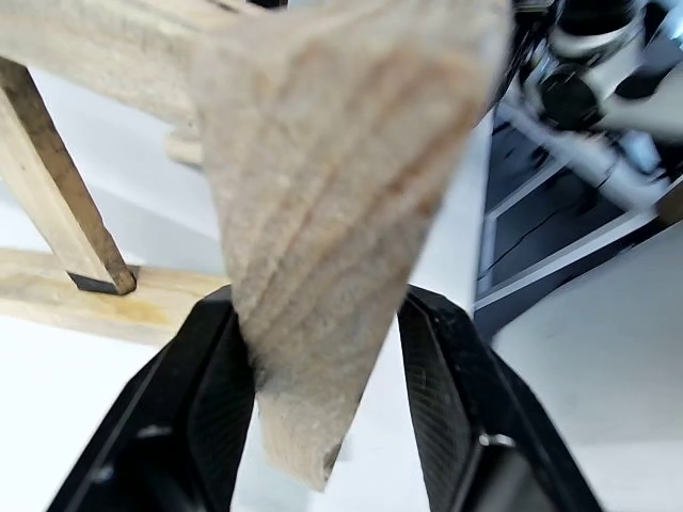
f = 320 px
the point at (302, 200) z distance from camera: 53 millimeters
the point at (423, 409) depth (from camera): 69 millimeters
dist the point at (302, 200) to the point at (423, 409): 50 millimeters
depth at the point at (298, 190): 53 millimeters
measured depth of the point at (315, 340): 65 millimeters
